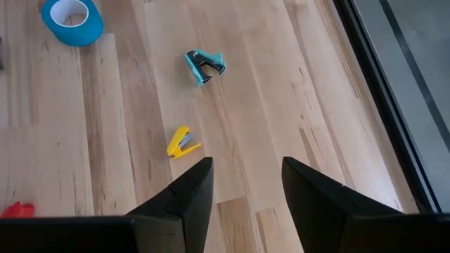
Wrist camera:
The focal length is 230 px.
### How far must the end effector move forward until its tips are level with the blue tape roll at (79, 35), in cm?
The blue tape roll at (79, 35) is 20.7 centimetres ahead.

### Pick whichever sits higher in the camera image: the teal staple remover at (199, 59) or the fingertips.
The teal staple remover at (199, 59) is higher in the camera image.

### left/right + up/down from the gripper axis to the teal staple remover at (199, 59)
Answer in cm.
The sideways and vertical offset from the gripper's axis to the teal staple remover at (199, 59) is 5.1 centimetres left and 3.3 centimetres up.

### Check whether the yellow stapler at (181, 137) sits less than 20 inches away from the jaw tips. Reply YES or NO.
YES

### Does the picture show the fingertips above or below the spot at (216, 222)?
The fingertips appear above the spot at (216, 222) in the picture.

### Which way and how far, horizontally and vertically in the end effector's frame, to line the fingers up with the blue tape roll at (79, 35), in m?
The alignment correction needed for the blue tape roll at (79, 35) in the gripper frame is 0.199 metres left and 0.064 metres up.

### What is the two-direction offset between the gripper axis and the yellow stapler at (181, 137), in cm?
The alignment correction needed for the yellow stapler at (181, 137) in the gripper's frame is 6.7 centimetres left and 5.1 centimetres down.

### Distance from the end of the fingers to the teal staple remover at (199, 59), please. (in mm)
I estimate 231 millimetres.

